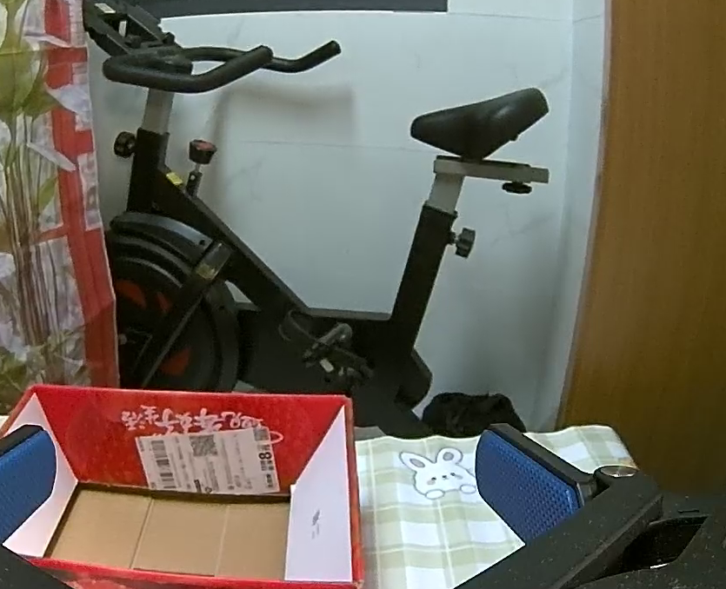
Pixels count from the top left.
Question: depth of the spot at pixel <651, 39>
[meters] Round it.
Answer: 0.67

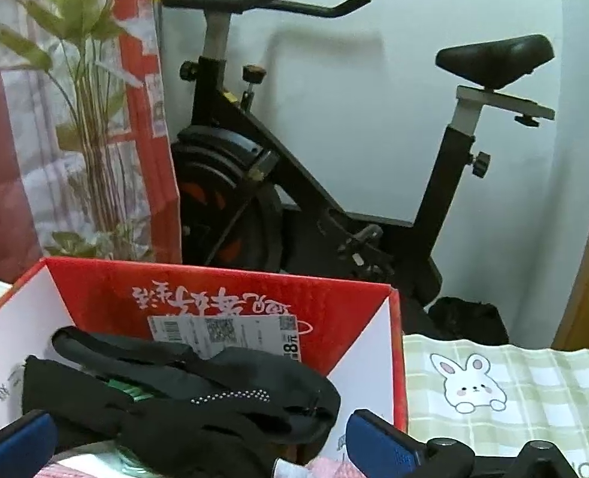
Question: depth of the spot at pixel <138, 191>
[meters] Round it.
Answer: 0.94

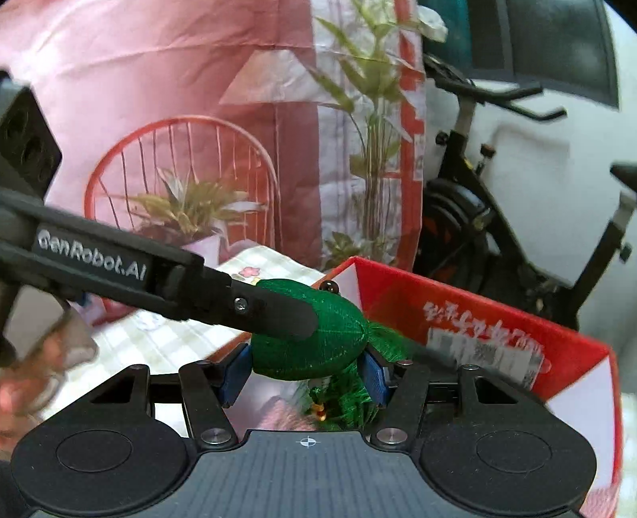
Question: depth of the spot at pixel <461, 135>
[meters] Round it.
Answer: 0.84

